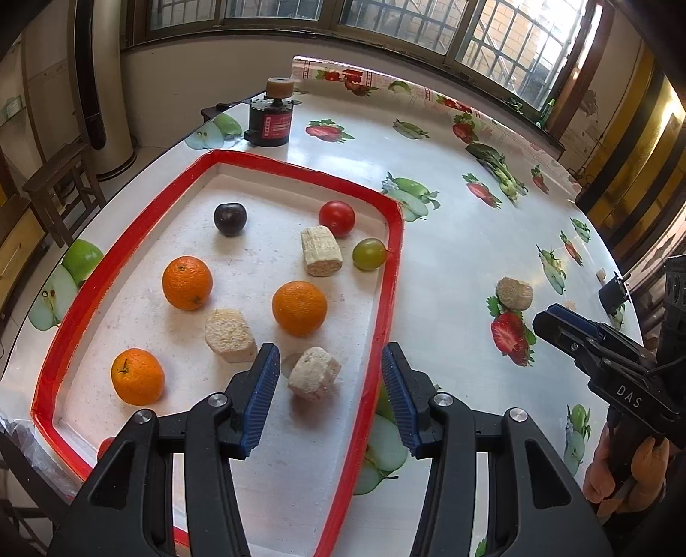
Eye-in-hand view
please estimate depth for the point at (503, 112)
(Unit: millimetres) Its depth is about 913 mm.
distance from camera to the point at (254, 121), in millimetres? It's 283 mm away.
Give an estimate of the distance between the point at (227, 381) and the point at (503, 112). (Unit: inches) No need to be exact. Just about 60 in.
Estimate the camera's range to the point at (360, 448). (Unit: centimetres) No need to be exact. Around 12 cm.
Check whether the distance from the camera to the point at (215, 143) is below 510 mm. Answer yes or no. Yes
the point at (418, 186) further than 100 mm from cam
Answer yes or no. Yes
